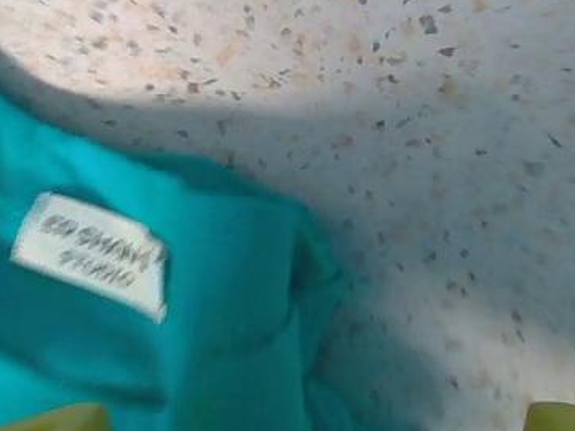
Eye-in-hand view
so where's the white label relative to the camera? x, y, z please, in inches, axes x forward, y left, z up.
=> (5.4, 2.0, -0.3)
